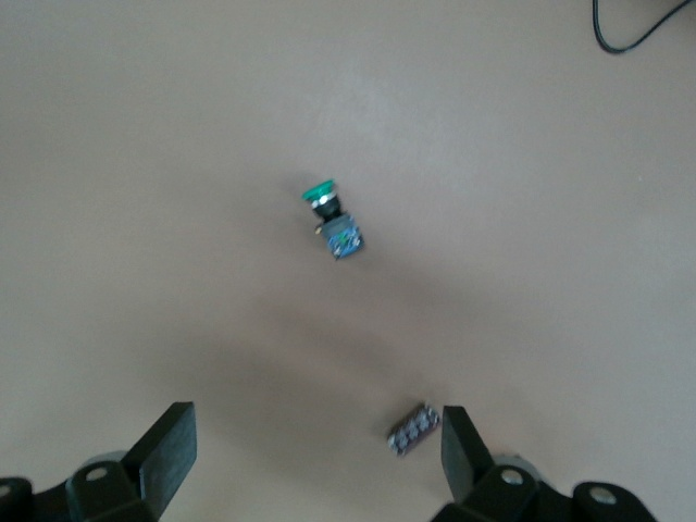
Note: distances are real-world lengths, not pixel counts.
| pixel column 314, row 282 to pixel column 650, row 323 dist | 37.5 centimeters |
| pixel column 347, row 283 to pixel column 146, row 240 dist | 23.4 centimeters |
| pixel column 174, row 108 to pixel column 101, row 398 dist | 36.4 centimeters |
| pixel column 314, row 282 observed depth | 47.5 centimeters |
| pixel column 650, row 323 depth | 46.1 centimeters |
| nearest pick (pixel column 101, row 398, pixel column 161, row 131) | pixel column 161, row 131 |
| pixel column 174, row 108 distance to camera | 44.6 centimeters |
